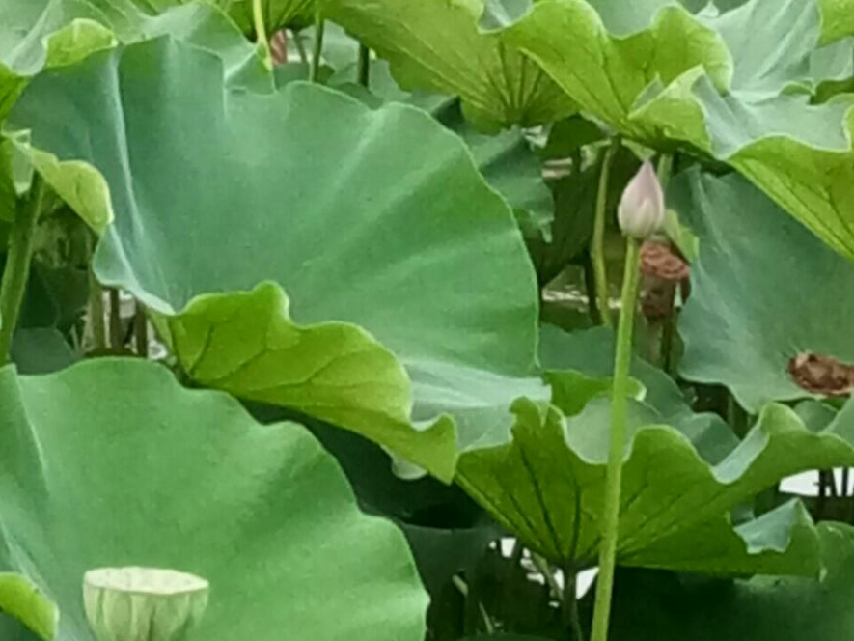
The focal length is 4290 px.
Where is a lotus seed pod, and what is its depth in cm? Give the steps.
Location: (143, 610)
Endpoints: (88, 614), (206, 606)
Apparent size = √((206 − 88)² + (614 − 606)²) = 118 px
Physical size ≈ 7.1 cm
Depth = focal length × physical size ÷ apparent size = 4290 × 7.1 ÷ 118 = 258.1 cm
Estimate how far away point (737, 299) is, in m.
3.518
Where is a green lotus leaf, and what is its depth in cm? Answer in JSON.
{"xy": [191, 515], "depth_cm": 298.6}
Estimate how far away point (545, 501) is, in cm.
318.8
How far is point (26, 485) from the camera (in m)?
2.984
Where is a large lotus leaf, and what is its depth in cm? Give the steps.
Location: (306, 278)
Endpoints: (36, 82), (543, 397)
Apparent size = √((543 − 36)² + (397 − 82)²) = 597 px
Physical size ≈ 45.7 cm
Depth = focal length × physical size ÷ apparent size = 4290 × 45.7 ÷ 597 = 328.4 cm
